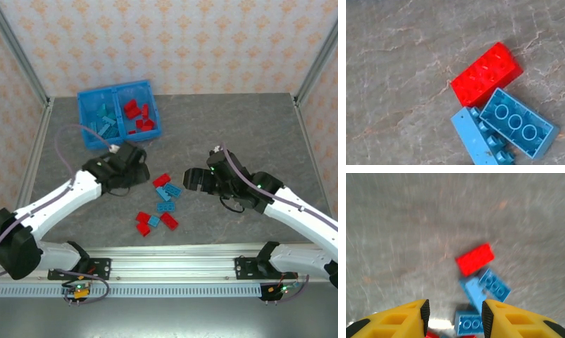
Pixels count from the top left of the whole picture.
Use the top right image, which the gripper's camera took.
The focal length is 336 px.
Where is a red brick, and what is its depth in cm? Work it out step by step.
Position in the image: (487, 75)
Opposite edges: (458, 99), (512, 55)
Span in the image = sqrt((512 - 458)^2 + (99 - 55)^2) = 70 px
Real span ≈ 6.5 cm
Depth = focal length * real span / span in the image = 336 * 6.5 / 70 = 31.2 cm
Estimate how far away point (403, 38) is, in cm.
38.8
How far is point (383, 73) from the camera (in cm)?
39.6
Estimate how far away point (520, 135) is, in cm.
29.0
